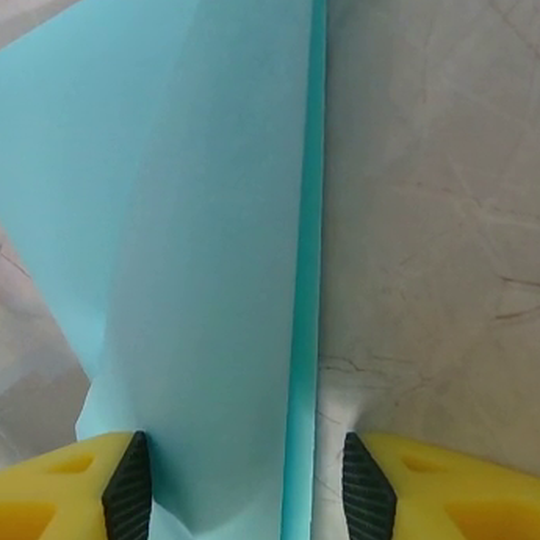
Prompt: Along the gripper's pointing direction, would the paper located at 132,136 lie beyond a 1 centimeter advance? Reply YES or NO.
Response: YES.

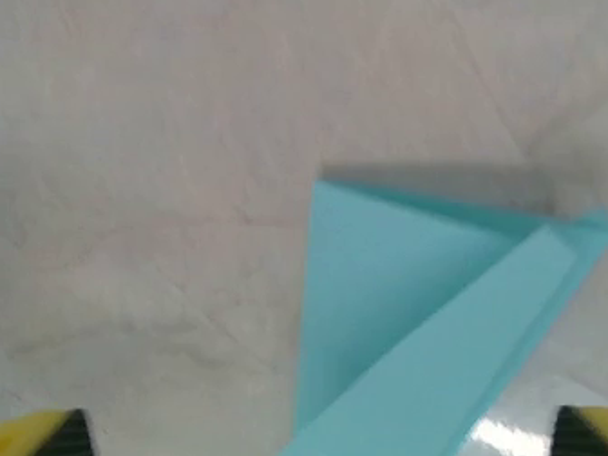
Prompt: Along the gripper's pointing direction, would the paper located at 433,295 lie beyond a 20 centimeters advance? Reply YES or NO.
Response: NO.

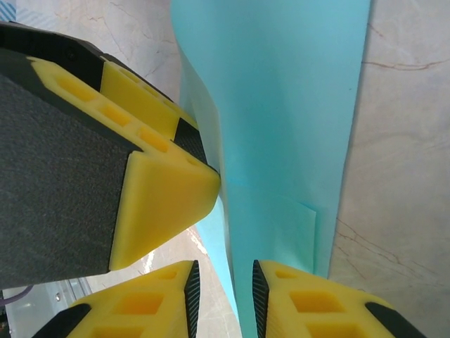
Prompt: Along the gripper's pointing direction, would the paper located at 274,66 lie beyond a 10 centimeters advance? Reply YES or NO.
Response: NO.

